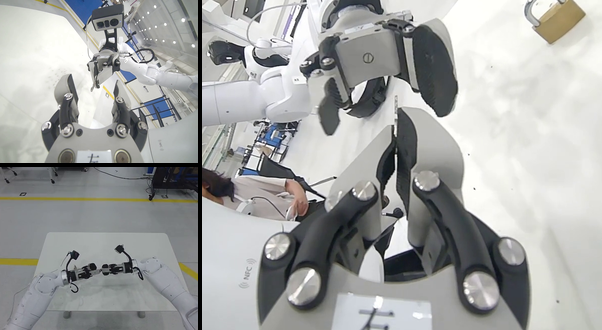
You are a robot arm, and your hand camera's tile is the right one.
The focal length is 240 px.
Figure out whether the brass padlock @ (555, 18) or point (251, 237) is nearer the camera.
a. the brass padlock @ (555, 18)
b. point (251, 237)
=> a
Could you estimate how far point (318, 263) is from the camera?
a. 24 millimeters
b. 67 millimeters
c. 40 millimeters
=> b
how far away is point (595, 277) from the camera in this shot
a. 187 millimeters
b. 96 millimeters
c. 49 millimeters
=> a
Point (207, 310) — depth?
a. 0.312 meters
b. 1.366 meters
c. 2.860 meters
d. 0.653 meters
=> a
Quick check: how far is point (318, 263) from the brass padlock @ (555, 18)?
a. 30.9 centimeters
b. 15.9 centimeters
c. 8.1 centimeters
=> a
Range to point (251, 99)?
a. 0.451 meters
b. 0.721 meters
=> a
